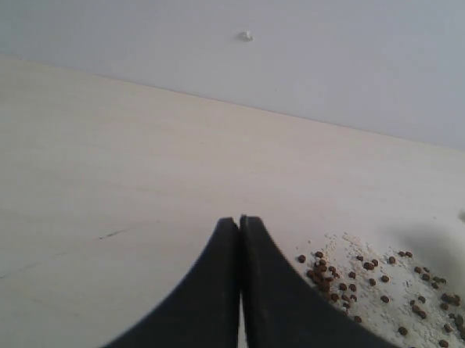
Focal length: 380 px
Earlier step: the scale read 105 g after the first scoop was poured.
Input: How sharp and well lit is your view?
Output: The view is somewhat soft and hazy, with muted, fairly even lighting.
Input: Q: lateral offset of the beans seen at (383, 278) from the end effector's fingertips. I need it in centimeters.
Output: 15.9 right
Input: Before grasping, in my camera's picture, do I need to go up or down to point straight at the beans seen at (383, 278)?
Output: down
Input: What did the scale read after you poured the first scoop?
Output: The scale read 105 g.
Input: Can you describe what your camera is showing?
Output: I see a mostly bare, pale beige surface with small dark reddish-brown bits scattered at the lower right, a plain greyish background behind it, and a dark gripper at the bottom.
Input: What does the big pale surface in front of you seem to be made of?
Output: It looks like wood or a wood-like laminate, though I can't be sure.
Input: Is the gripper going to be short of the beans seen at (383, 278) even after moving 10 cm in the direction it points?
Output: yes
